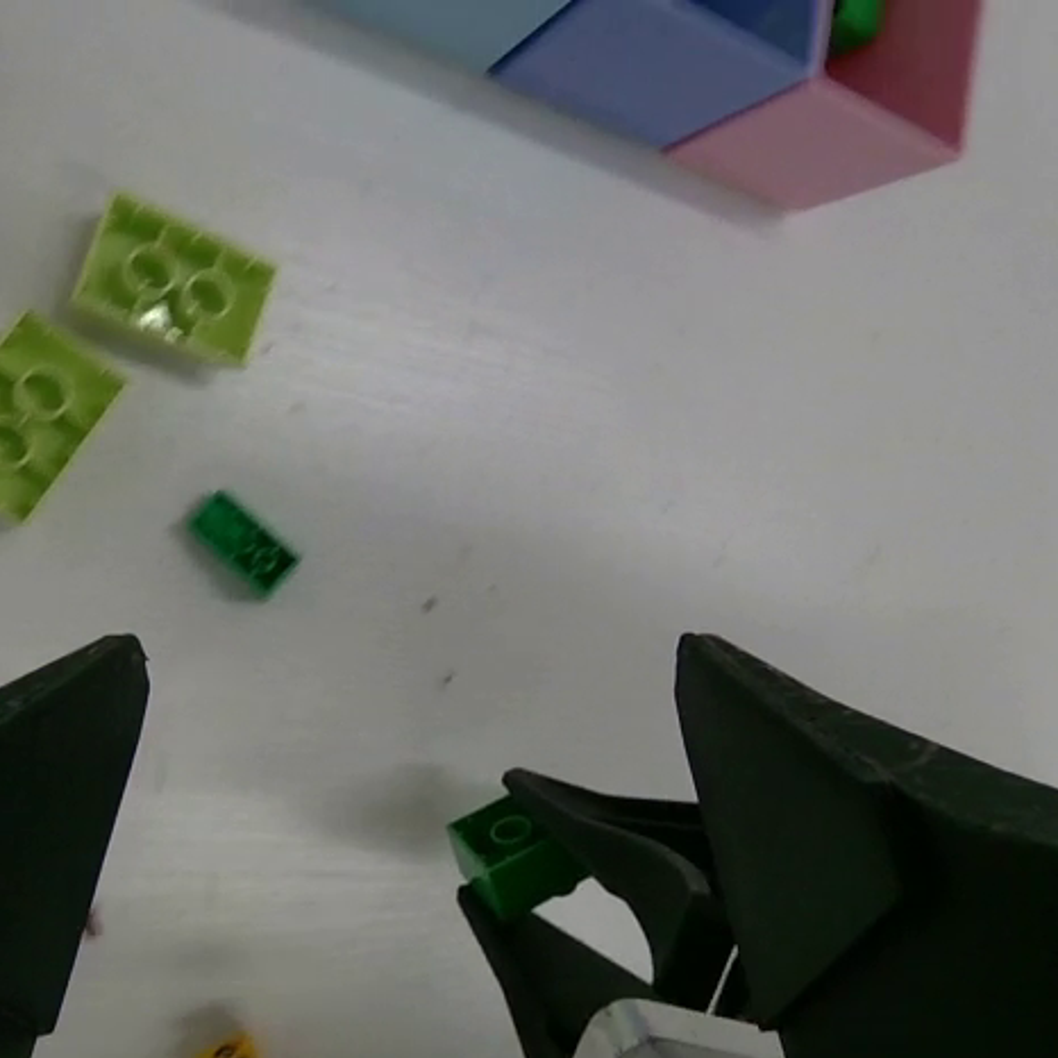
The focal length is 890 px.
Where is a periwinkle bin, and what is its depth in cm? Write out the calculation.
Location: (655, 69)
Opposite edges: (493, 73), (813, 73)
Size in pixels = 813 - 493 = 320 px
Physical size ≈ 9.9 cm
Depth = focal length * physical size / size in pixels = 890 * 9.9 / 320 = 27.5 cm
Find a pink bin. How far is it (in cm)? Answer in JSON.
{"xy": [877, 119], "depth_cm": 28.0}
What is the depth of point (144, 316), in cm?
23.7
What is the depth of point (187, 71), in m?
0.25
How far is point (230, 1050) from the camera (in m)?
0.28
